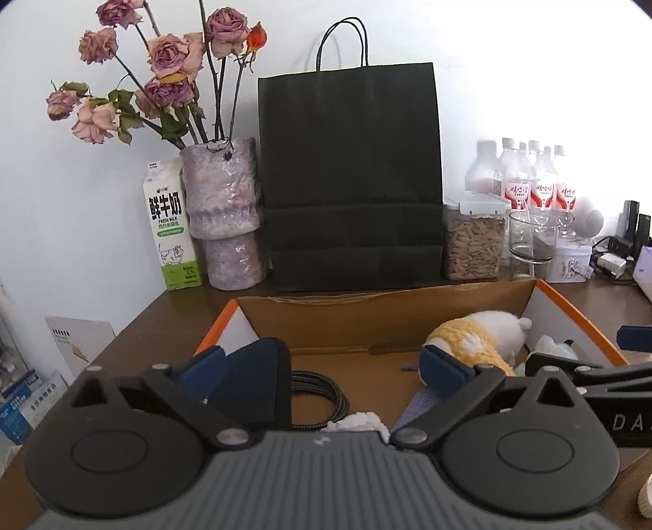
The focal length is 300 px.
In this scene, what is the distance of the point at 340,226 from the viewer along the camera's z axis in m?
0.44

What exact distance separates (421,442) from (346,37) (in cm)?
56.9

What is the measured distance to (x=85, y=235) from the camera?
62.1 centimetres

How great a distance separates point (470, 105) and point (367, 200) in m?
0.28

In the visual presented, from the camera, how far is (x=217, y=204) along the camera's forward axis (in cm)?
42.4

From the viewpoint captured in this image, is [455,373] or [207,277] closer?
[455,373]

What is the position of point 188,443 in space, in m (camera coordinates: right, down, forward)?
(-0.029, 0.036, 0.053)

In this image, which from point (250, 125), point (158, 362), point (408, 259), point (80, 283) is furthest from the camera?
point (80, 283)

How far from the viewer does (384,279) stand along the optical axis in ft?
1.48

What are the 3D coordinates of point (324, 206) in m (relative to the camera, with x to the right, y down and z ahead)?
(0.002, -0.095, 0.429)

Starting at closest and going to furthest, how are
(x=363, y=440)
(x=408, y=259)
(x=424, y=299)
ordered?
(x=363, y=440) < (x=424, y=299) < (x=408, y=259)

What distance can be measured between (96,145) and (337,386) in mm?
729

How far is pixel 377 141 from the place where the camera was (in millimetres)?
385

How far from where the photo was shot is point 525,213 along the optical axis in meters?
0.43

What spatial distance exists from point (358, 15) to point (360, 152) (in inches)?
11.17

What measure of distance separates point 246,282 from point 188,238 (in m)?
0.13

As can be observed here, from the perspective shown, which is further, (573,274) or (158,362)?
(573,274)

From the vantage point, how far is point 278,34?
0.41m

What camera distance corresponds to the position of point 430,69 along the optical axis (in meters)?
0.32

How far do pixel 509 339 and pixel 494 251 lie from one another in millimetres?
237

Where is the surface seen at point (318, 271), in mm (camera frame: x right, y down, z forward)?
(-6, -2, 463)

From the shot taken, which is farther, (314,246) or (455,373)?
(314,246)

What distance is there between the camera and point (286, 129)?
39.5cm
